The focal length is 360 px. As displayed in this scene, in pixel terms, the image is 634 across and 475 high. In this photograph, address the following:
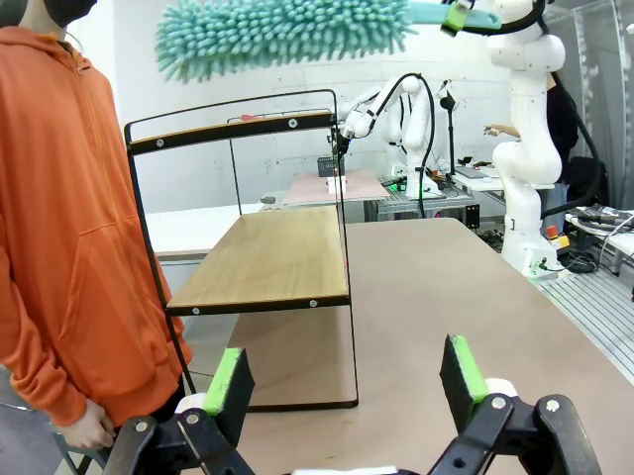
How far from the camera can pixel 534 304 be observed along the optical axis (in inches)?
22.82

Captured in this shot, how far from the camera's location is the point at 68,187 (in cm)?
39.9

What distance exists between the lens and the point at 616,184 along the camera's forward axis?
273.1cm

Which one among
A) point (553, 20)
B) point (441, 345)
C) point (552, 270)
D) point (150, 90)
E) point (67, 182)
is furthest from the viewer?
point (553, 20)

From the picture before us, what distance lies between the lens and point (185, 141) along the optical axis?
0.312m

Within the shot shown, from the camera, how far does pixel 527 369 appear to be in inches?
16.66

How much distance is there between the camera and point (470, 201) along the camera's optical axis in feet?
6.725

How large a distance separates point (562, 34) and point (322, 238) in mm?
4201

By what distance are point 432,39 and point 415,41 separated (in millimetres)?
195

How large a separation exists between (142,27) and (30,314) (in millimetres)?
2287

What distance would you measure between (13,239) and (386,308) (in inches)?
23.83

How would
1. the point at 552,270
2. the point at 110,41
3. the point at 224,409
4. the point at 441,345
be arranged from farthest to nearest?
the point at 110,41 > the point at 552,270 > the point at 441,345 > the point at 224,409

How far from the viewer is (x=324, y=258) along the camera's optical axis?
0.457m

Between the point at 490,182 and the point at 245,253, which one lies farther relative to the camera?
the point at 490,182

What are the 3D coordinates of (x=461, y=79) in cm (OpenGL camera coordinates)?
(155.6, 176.7, -339.3)

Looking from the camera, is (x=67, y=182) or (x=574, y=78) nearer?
(x=67, y=182)

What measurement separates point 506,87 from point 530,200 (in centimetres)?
334.8

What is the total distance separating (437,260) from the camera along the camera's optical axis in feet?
2.671

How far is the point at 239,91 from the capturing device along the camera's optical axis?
341.5 centimetres

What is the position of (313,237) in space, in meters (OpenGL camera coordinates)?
(-0.006, 0.009, -0.545)

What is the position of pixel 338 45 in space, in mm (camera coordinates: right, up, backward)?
(22, 209, -339)

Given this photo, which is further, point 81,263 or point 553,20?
point 553,20

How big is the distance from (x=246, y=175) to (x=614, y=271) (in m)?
3.341
